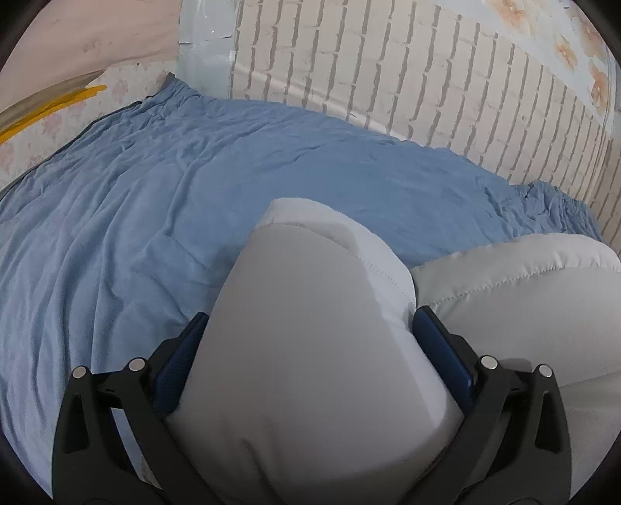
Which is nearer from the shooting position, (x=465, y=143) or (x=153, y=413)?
(x=153, y=413)

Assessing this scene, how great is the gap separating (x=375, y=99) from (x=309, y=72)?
0.932 ft

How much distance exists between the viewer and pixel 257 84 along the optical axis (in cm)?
84.3

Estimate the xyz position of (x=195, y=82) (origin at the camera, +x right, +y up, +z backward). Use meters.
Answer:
(-0.538, 0.796, -0.849)

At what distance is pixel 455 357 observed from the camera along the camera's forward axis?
0.214 ft

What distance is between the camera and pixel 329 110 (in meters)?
0.842

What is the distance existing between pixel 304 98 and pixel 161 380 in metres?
1.023

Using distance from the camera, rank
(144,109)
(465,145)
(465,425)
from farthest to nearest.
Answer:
(465,145) → (144,109) → (465,425)

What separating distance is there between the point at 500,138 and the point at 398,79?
1.531 feet

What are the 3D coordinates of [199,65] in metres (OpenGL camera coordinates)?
(-0.508, 0.861, -0.792)

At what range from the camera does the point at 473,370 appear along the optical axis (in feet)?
0.188

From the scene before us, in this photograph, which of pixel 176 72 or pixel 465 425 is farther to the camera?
pixel 176 72

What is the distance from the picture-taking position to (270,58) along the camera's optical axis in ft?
2.478

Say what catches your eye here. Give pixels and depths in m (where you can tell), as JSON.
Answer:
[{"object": "brick-pattern wall", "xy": [388, 78], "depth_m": 0.687}, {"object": "blue bedsheet", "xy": [155, 202]}]

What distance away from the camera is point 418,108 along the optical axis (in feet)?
2.361

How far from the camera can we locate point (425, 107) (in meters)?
0.706

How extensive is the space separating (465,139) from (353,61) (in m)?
0.522

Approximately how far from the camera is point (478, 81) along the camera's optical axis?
548mm
